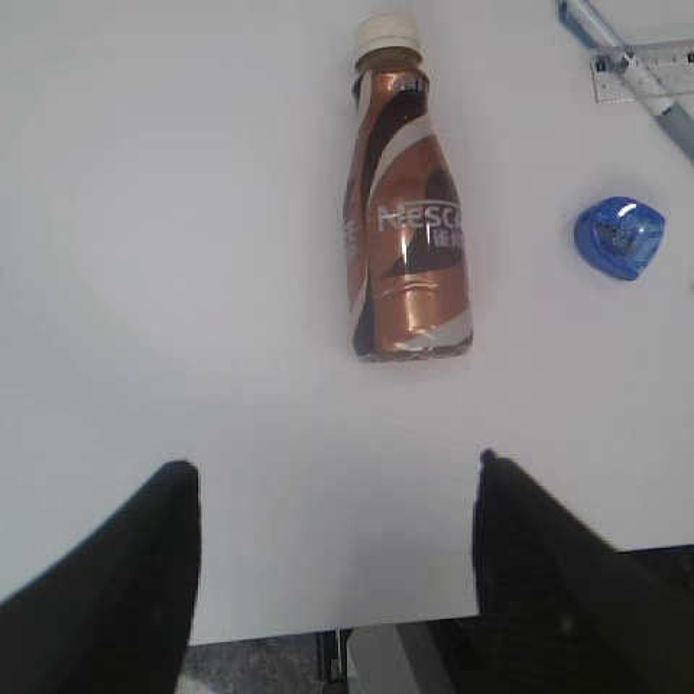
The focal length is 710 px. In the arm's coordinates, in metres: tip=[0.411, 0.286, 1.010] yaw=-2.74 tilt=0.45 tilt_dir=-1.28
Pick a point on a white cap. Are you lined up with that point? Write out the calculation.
White cap: at (392, 29)
Spot straight below the gripper: (305, 421)
Gap right in the picture ≈ 0.039 m
Gap up in the picture ≈ 0.188 m
Picture right, in the arm's axes = (cos(yaw), sin(yaw)) = (cos(-2.74), sin(-2.74)) = (-0.920, -0.391)
Picture up, in the arm's axes = (-sin(yaw), cos(yaw)) = (0.391, -0.920)
Move = gap right × picture right + gap up × picture up = 0.039 × (-0.920, -0.391) + 0.188 × (0.391, -0.920) = (0.038, -0.188) m
Goal = tip + move = (0.411, 0.286) + (0.038, -0.188) = (0.449, 0.098) m
Length of the move = √(0.038² + (-0.188)²) = 0.192 m
Lined up (within 0.02 m)? 0.192 ≥ 0.02, so no
